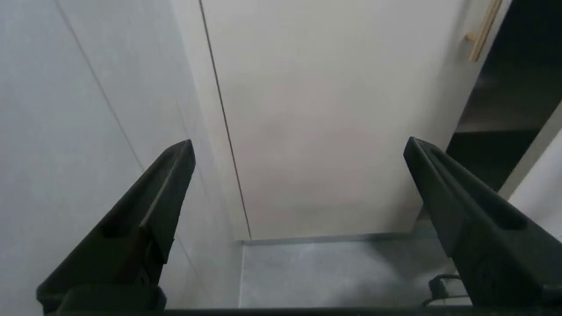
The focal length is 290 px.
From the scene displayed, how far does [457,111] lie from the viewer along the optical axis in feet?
1.49

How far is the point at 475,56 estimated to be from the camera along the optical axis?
0.36 meters

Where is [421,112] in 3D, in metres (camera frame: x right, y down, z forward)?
(0.224, -0.077, 0.450)

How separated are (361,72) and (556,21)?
0.25m

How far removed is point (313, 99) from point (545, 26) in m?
0.32

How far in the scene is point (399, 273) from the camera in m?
0.71

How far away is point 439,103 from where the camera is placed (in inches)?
17.29

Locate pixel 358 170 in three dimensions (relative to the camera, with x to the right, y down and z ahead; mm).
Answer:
(147, 17, 533)

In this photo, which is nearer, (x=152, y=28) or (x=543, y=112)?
(x=152, y=28)

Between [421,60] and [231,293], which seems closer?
[421,60]

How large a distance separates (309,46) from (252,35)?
7.3 cm

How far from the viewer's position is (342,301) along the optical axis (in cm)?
66.6

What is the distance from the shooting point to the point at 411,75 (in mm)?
403

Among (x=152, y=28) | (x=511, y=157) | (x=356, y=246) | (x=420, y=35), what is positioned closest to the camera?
(x=152, y=28)

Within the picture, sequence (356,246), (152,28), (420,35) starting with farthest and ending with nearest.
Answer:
(356,246), (420,35), (152,28)

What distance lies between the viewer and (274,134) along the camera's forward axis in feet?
1.51

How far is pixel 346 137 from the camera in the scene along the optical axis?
18.71 inches

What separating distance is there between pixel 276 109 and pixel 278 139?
0.06 meters

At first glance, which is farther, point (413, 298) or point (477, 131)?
point (413, 298)

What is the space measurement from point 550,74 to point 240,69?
453mm

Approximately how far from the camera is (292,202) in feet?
1.92

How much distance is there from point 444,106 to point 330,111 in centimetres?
18.2

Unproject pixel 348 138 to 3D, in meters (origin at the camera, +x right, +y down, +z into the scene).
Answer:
(0.114, -0.039, 0.475)
